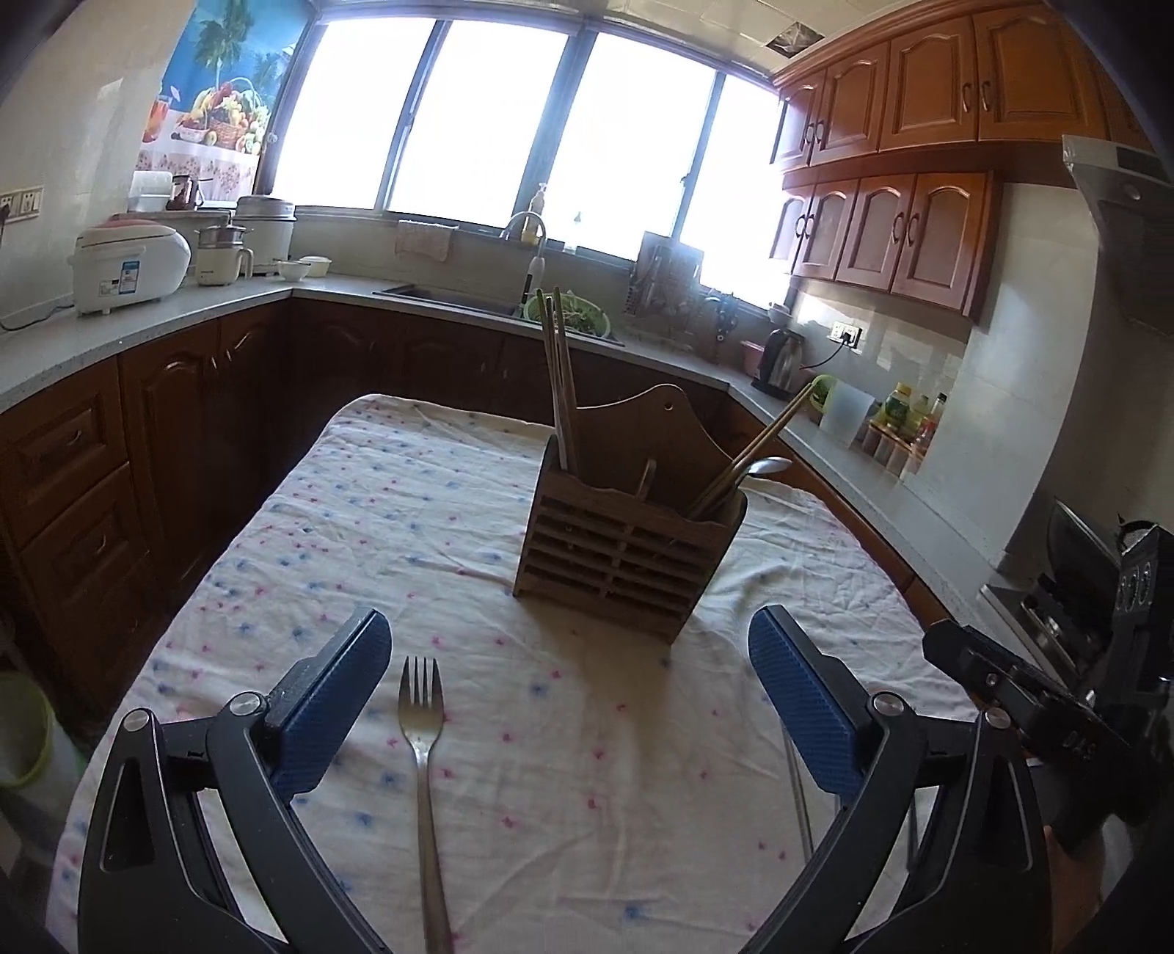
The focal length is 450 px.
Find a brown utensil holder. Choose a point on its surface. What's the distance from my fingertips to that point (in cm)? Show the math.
Where the fingertips would meet: pixel (564, 599), depth ≈ 13.1 cm
Brown utensil holder: pixel (609, 555), depth ≈ 33.1 cm
Ahead = object depth - fingertip depth = 33.1 - 13.1 = 20.0 cm
Right of the fingertips ≈ 3.3 cm
Down from the fingertips ≈ 1.9 cm
Total distance = √(ahead² + right² + down²) = √(20.0² + 3.3² + 1.9²) = 20.4 cm
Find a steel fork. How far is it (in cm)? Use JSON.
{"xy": [422, 707], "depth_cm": 24.3}
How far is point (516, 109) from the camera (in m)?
1.509
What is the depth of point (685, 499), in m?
0.363
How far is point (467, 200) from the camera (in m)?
1.705
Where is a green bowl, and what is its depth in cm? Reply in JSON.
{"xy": [596, 323], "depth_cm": 150.9}
